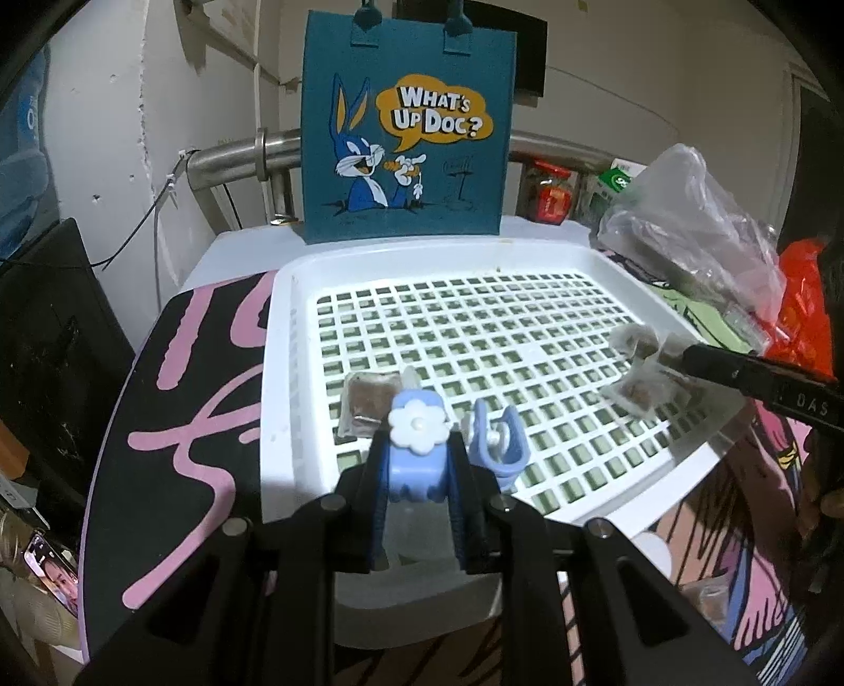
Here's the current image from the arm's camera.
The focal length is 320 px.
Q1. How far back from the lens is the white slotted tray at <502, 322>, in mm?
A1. Approx. 228 mm

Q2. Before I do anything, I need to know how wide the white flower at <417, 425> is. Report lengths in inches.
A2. Approx. 0.9 in

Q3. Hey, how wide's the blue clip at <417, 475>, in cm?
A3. Approx. 2.0 cm

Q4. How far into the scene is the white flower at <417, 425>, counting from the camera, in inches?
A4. Approx. 4.4 in

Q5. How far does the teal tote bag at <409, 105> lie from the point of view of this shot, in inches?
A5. Approx. 11.7 in

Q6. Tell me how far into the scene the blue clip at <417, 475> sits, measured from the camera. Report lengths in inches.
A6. Approx. 4.0 in

